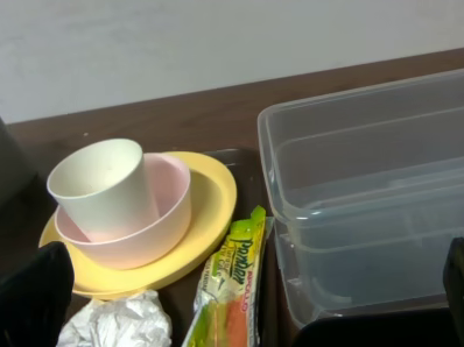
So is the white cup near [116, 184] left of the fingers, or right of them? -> left
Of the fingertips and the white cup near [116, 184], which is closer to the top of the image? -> the white cup near [116, 184]
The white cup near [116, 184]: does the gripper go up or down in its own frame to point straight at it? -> down
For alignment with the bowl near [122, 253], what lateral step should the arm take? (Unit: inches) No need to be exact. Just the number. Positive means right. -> -4
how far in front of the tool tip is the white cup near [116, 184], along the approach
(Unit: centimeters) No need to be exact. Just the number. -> 16
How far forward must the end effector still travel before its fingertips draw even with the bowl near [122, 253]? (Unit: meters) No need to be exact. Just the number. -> 0.16
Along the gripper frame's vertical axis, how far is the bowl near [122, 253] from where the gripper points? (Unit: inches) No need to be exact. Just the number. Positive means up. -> -5
